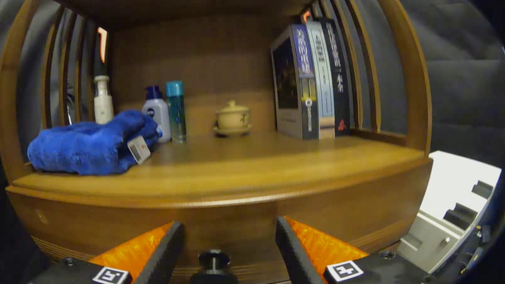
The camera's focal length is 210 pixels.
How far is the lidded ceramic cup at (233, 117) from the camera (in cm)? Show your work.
Physical span ≈ 7.8 cm
Endpoints: (215, 120), (250, 116)
Span in the image = √((250 - 215)² + (120 - 116)²) = 35 px
Distance = focal length · physical span / span in the image = 210 · 7.8 / 35 = 46.8 cm
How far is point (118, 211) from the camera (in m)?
0.15
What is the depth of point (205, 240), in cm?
15.4
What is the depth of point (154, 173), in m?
0.22
